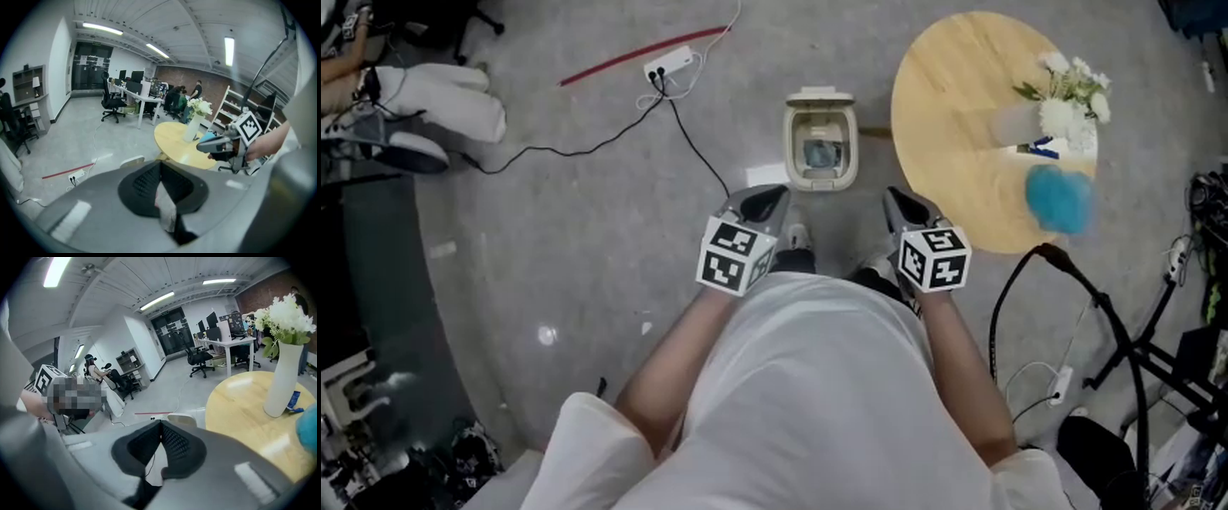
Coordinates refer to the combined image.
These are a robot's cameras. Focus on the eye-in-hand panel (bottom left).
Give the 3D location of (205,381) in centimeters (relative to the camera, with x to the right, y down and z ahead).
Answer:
(102.4, -4.3, 154.3)

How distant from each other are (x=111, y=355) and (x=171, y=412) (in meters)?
2.90

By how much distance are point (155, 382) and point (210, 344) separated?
7.254ft

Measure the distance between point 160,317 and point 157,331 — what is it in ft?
2.84

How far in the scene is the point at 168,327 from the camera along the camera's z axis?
3.84 meters

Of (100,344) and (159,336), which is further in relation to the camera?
(159,336)

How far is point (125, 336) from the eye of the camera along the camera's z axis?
2.16 metres

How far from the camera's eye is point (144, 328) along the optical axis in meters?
2.87

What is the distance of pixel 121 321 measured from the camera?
1927mm

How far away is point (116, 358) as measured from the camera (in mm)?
2526

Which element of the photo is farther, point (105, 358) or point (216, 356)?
point (105, 358)

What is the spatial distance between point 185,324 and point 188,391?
158.70 inches

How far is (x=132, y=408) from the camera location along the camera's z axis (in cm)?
183.6

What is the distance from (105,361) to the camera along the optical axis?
112.89 inches

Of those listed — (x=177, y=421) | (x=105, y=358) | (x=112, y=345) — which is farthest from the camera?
(x=105, y=358)

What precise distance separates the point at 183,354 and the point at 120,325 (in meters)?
3.46

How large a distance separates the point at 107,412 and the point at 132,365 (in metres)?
1.72

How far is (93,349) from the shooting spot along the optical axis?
274.4cm

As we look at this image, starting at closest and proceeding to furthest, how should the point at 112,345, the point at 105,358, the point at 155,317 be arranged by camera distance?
the point at 112,345 < the point at 105,358 < the point at 155,317

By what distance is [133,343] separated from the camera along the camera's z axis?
2.21m

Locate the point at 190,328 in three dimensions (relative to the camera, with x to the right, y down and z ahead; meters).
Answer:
(1.741, -2.989, 3.485)

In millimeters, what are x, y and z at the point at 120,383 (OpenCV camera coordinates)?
(-1053, 2, 2065)

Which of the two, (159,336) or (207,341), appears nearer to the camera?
(207,341)
